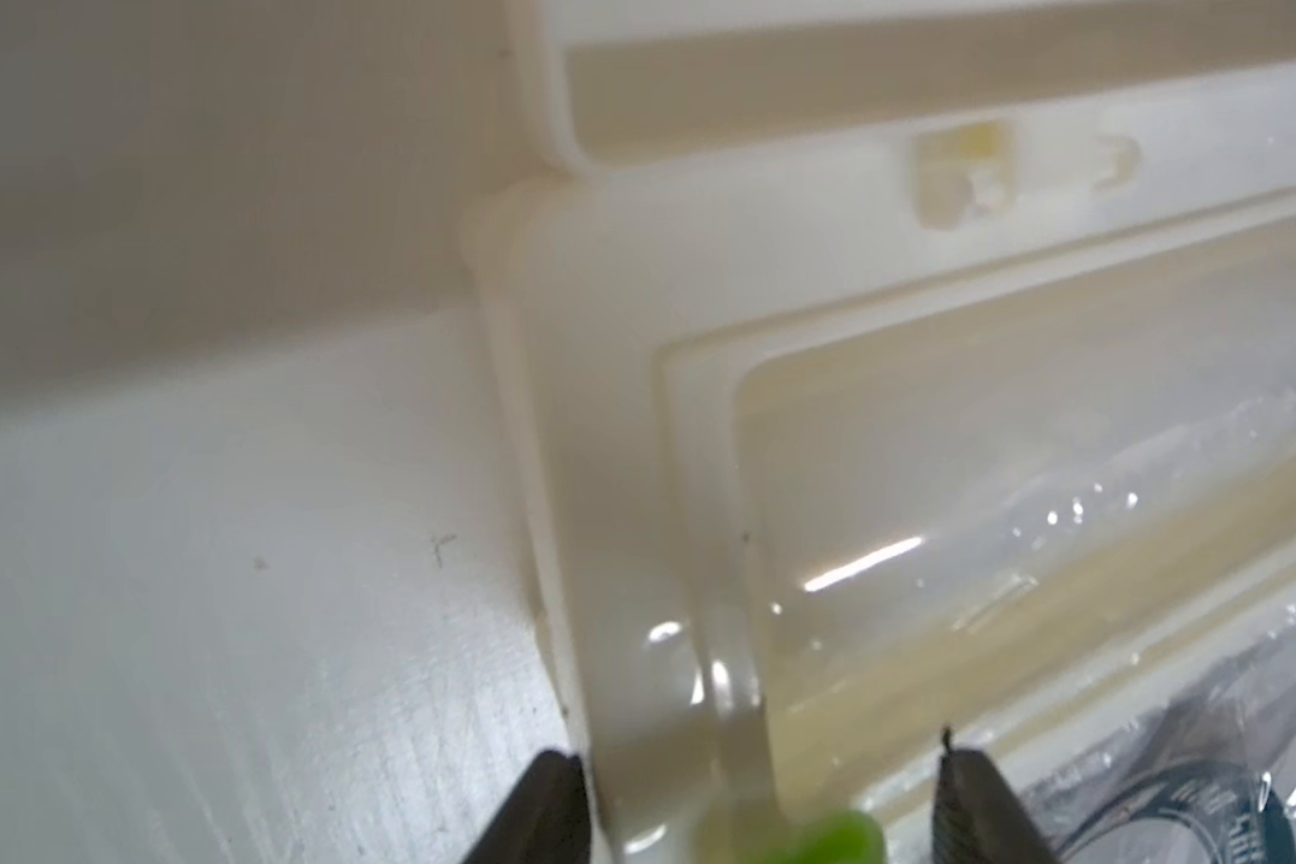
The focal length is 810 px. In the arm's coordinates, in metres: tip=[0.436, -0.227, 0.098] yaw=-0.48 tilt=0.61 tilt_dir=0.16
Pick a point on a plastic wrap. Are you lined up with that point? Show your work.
Plastic wrap: at (1179, 815)
Where the gripper would land if lowered vertically: (577, 558)
Gap right in the picture ≈ 0.205 m
Gap up in the picture ≈ -0.125 m
Picture right, in the arm's axes = (cos(yaw), sin(yaw)) = (cos(-0.48), sin(-0.48)) = (0.887, -0.462)
Picture up, in the arm's axes = (-sin(yaw), cos(yaw)) = (0.462, 0.887)
Move = gap right * picture right + gap up * picture up = 0.205 * (0.887, -0.462) + (-0.125) * (0.462, 0.887) = (0.124, -0.206) m
Target = tip + move = (0.436, -0.227) + (0.124, -0.206) = (0.560, -0.433) m
Distance to move = sqrt(0.124^2 + (-0.206)^2) = 0.240 m
Lined up (within 0.02 m)? 0.240 >= 0.02, so no
